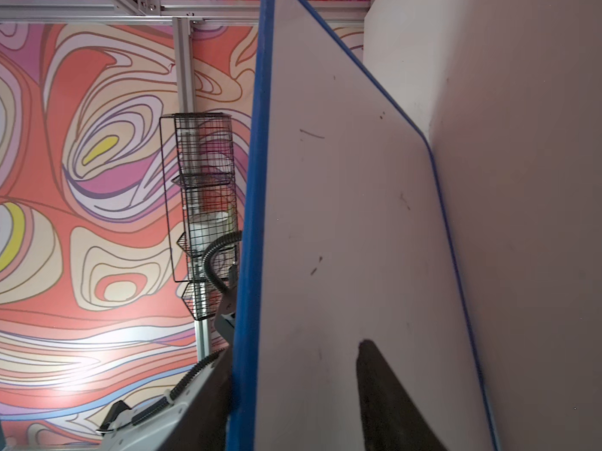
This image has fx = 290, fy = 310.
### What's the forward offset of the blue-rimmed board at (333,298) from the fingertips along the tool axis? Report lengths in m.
About 0.019 metres, forward only.

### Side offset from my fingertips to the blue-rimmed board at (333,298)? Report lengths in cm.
1.0 centimetres to the right, approximately.

